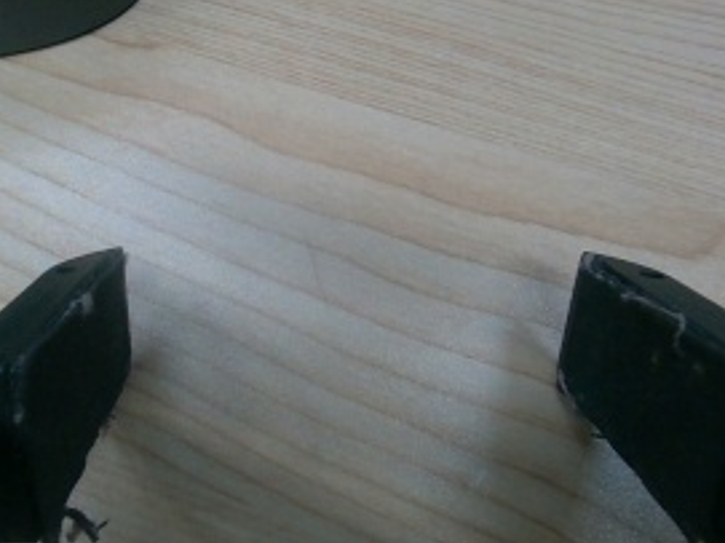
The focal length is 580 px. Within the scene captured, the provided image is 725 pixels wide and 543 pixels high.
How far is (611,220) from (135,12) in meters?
0.159

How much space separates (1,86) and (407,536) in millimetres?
168

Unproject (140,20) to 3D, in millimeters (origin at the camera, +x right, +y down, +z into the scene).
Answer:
(-73, -82, 181)

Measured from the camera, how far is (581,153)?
17.2cm

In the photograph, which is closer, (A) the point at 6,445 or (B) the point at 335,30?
(A) the point at 6,445

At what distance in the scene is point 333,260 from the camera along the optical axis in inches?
5.83

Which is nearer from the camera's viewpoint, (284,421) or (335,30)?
(284,421)

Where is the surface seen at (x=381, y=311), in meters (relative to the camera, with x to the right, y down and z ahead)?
(0.004, 0.010, 0.143)

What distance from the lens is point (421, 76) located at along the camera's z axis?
18.0 centimetres

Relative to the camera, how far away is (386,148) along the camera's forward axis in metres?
0.166

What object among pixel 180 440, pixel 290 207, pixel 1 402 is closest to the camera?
pixel 1 402

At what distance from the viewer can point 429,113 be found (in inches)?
6.82

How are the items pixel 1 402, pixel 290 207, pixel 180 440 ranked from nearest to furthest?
pixel 1 402
pixel 180 440
pixel 290 207

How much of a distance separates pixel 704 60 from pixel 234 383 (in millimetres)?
174

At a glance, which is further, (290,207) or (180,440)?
(290,207)

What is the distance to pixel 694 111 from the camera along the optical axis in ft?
0.601

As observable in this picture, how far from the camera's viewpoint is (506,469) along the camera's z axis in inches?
5.14

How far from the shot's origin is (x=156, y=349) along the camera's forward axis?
13.3 cm

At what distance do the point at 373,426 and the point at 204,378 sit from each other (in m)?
0.040

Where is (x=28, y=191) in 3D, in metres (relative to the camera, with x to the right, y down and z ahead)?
(-0.091, -0.022, 0.148)

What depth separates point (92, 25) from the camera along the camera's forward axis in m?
0.175

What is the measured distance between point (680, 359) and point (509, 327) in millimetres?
65

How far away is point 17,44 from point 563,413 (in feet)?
0.608
